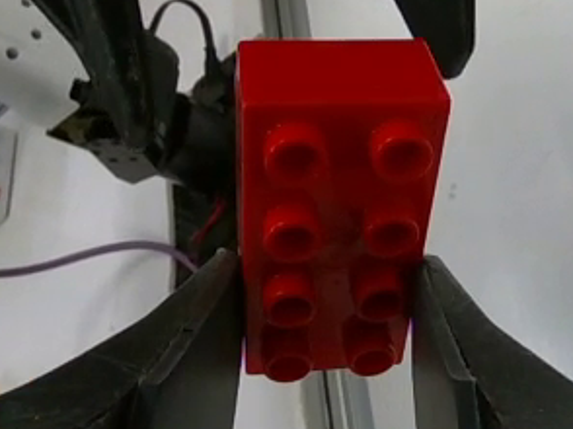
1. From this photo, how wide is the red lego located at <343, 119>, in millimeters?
About 31 millimeters across.
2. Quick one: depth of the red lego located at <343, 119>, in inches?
It's 4.5 inches away.
